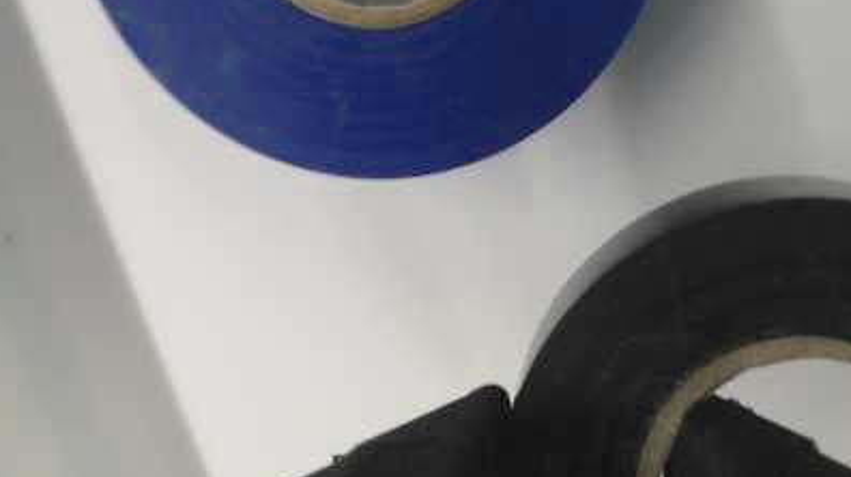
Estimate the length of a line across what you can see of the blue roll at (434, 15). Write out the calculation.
True span ≈ 6.6 cm
Opposite edges: (108, 15), (637, 15)
Apparent span = 637 - 108 = 529 px
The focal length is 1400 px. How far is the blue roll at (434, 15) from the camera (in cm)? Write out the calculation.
Depth = focal length × true span / apparent span = 1400 × 6.6 / 529 = 17.5 cm
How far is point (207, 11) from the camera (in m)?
0.17
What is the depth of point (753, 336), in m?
0.14
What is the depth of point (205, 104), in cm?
17.8
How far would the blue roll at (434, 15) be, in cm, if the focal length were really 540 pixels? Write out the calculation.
Depth = focal length × true span / apparent span = 540 × 6.6 / 529 = 6.7 cm
